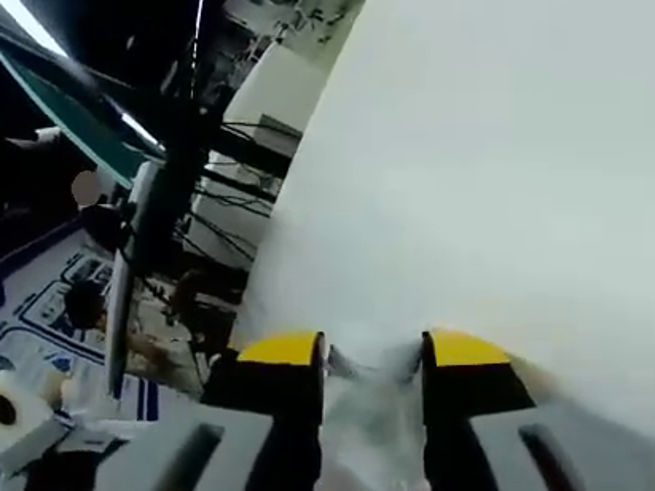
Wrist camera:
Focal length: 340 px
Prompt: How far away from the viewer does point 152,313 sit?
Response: 161.1 centimetres.

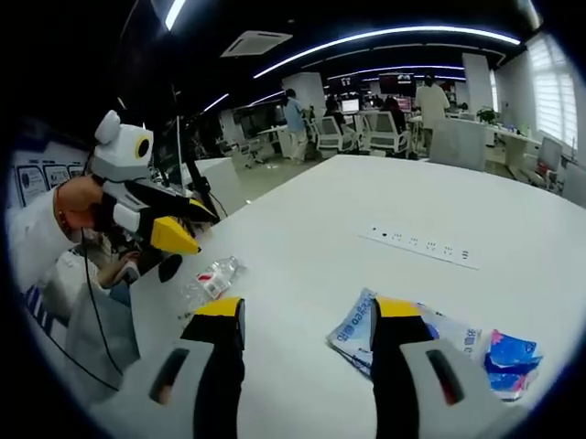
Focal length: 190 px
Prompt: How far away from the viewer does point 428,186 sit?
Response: 55.9 centimetres.

